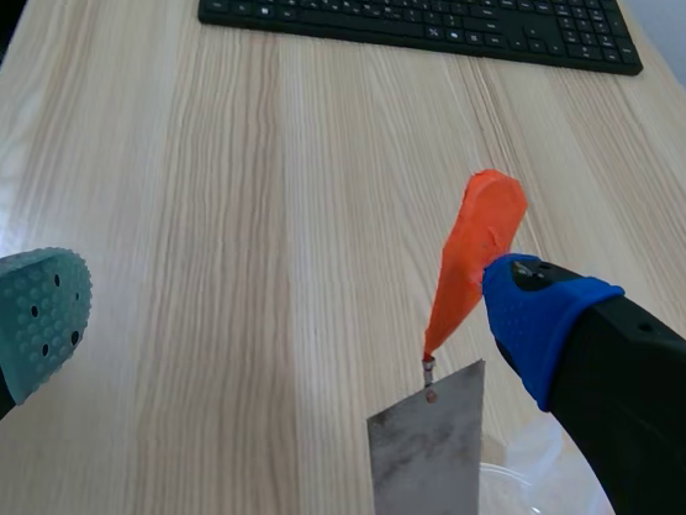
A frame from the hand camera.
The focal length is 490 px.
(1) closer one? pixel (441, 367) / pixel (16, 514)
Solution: pixel (16, 514)
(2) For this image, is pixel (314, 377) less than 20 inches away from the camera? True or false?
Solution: true
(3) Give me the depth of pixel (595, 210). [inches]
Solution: approx. 14.4 inches
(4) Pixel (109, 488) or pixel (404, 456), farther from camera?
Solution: pixel (109, 488)
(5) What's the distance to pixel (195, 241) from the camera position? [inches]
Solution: approx. 11.6 inches
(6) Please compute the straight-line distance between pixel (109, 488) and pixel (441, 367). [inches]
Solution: approx. 7.1 inches
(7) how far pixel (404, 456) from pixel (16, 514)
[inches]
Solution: approx. 7.2 inches
